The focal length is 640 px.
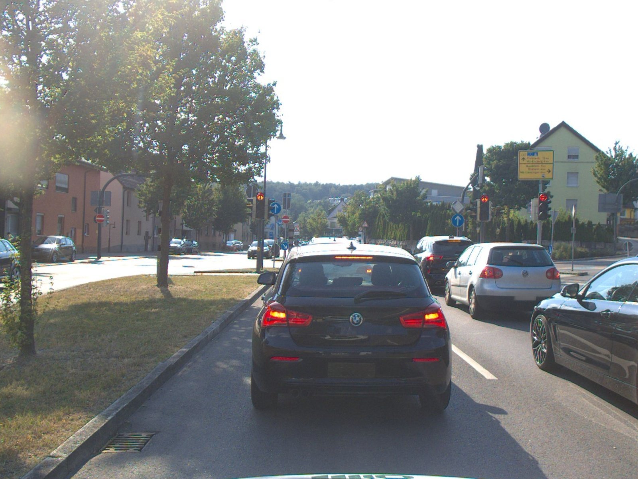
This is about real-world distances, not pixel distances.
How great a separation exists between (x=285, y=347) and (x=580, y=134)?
7039 centimetres

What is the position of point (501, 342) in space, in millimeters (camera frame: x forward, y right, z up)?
(9650, 2745, -1475)

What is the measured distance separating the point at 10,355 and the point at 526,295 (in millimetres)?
8815

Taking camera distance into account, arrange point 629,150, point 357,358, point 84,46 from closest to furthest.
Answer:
point 357,358, point 84,46, point 629,150

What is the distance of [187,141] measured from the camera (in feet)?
49.6

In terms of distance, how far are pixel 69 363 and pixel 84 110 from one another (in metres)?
2.70

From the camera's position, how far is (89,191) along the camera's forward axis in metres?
54.1

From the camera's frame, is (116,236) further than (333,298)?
Yes

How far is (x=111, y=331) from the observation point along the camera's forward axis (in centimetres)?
962

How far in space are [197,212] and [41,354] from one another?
70.2 meters

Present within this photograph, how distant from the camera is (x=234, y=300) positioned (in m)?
14.6

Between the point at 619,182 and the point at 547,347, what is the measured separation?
56362 mm

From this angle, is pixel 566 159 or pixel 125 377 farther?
pixel 566 159

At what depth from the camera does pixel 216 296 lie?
15.3 m

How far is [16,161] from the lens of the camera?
7.18 metres

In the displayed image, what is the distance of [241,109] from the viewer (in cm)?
1681

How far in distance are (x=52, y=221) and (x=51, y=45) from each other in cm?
4451

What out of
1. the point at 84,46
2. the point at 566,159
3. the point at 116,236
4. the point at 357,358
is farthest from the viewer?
the point at 566,159

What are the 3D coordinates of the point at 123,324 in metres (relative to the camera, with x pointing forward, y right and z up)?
(10.42, -3.15, -1.31)

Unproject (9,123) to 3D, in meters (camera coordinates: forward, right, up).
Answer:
(6.34, -3.03, 1.08)

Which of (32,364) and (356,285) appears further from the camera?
(32,364)

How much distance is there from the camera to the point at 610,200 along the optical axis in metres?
54.2

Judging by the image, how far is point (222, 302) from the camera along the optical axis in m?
13.9
